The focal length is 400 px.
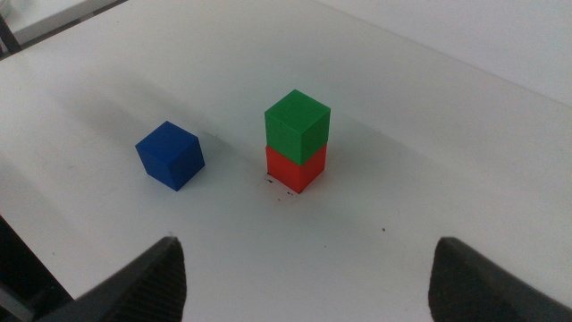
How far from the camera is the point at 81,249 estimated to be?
422mm

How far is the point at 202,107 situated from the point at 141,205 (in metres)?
0.172

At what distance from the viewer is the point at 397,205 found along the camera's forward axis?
46.4 centimetres

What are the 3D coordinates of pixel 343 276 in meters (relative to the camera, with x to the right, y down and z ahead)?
(0.064, 0.114, 0.406)

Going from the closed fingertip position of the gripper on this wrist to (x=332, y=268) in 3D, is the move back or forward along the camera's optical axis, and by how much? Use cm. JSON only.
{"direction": "forward", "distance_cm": 29.3}

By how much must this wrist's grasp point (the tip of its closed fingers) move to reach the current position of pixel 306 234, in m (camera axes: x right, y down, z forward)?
(0.021, 0.046, 0.318)

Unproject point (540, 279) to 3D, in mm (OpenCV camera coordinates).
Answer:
(263, 117, 408)

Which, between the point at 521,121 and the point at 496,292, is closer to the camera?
the point at 496,292

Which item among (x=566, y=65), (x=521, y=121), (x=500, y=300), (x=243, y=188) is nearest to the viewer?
(x=500, y=300)

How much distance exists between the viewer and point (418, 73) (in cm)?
63.1

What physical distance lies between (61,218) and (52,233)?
0.76 inches

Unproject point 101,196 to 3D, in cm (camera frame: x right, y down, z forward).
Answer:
(-20.6, 3.8, 46.7)

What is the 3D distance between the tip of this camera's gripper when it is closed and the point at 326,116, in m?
0.310

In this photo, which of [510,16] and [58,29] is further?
[58,29]

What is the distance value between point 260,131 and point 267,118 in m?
0.122

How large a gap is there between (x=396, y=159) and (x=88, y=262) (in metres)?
0.371

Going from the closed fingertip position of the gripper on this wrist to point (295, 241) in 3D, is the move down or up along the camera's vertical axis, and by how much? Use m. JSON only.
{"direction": "down", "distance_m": 0.051}

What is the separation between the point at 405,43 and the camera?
2.245 feet

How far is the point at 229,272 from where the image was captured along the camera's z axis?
40.8 cm

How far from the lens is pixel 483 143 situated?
0.534 meters

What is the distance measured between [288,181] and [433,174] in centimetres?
18.1

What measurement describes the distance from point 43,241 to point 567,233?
567 mm

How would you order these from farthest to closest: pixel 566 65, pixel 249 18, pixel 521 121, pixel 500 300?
pixel 249 18
pixel 521 121
pixel 566 65
pixel 500 300

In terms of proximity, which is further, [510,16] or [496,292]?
[510,16]

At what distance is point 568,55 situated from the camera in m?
0.519

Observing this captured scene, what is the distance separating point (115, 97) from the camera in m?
0.577

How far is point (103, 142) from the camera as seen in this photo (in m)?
0.521
